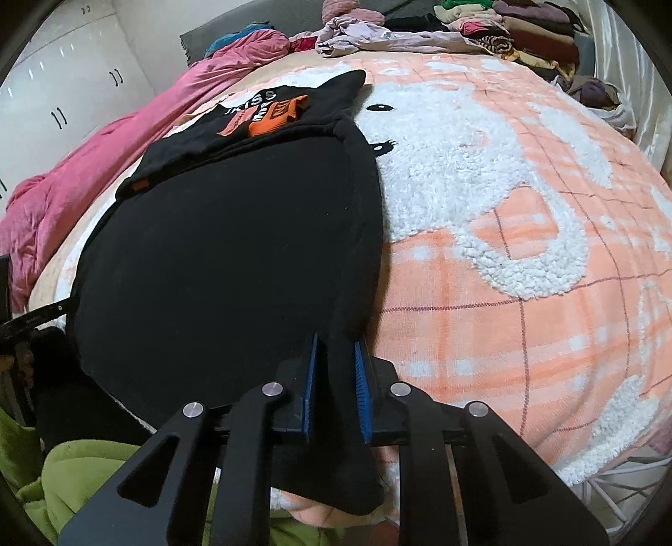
please estimate depth for the point at 287,454
A rough figure will do. Reply in plain English.
Answer: Maybe 4 inches.
The point at 358,438 or the point at 299,269: which one is nearer the camera? Reply in plain English.
Answer: The point at 358,438, it seems.
the depth at the point at 308,157? A rough figure will do. Reply in plain English.
Answer: Looks like 8 inches.
How far from the camera would you say the point at 430,129 is? A rough figure will do. Reply in plain English.
Answer: The depth is 7 inches.
